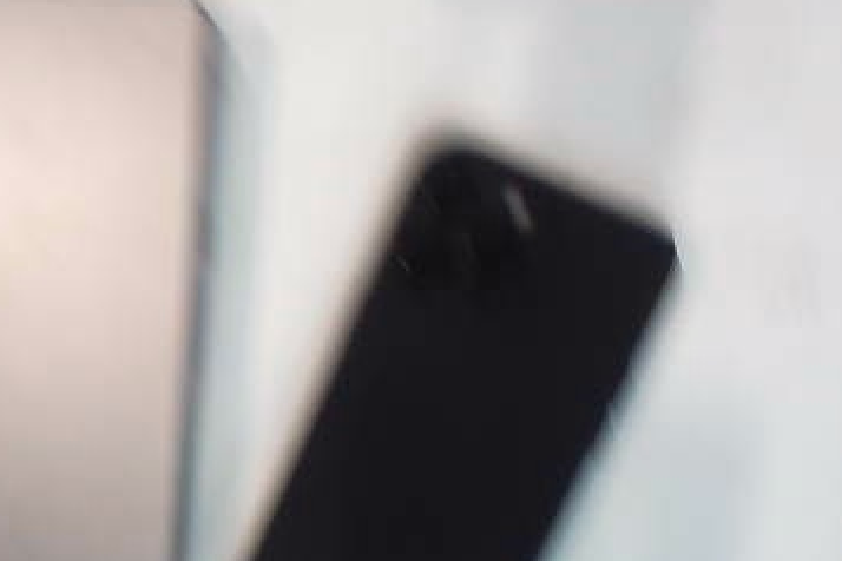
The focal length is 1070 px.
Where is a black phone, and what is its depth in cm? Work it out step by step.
Pixel: (477, 378)
Edges: (326, 388), (564, 493)
Size in pixels = √((564 − 326)² + (493 − 388)²) = 260 px
Physical size ≈ 7.3 cm
Distance = focal length × physical size ÷ size in pixels = 1070 × 7.3 ÷ 260 = 30.0 cm
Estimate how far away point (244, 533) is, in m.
0.329
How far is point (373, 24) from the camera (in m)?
0.301
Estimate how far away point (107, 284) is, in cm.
31.1
